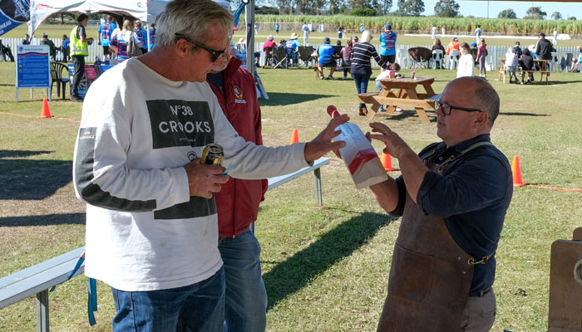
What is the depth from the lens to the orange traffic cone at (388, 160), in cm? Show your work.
Edge pixels: (382, 152), (393, 171)
True size across the line of sight ~ 31.4 cm
Apparent size = sqrt((393 - 382)**2 + (171 - 152)**2) = 22 px
Focal length ~ 600 px
Distance from the camera = focal length * true size / apparent size = 600 * 31.4 / 22 = 856.4 cm
